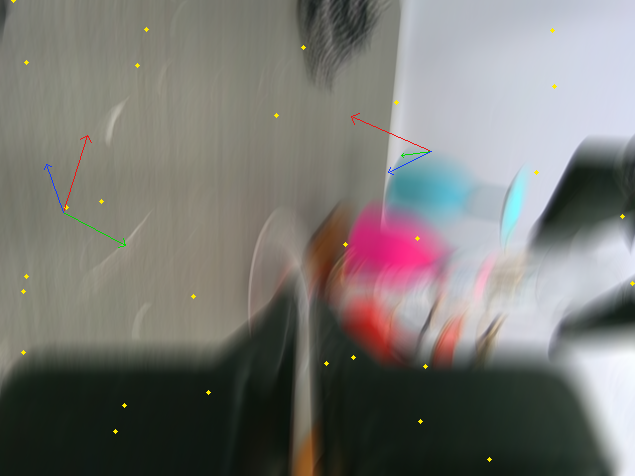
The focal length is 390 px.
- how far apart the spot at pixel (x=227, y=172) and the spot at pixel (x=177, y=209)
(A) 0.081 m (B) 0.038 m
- A
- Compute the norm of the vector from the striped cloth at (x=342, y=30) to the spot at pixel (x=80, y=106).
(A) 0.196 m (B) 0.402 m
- B
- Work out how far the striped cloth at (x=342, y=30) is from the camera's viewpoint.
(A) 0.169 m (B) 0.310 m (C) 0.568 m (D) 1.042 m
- C
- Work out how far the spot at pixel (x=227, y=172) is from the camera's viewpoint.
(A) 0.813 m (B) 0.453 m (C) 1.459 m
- B
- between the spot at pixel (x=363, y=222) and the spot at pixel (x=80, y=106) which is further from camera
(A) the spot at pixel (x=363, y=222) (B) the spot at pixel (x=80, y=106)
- A
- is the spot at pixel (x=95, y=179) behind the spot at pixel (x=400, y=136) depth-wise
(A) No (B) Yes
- A
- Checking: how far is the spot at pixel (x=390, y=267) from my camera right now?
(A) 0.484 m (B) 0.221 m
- A
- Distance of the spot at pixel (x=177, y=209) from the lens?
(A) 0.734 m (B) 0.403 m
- B
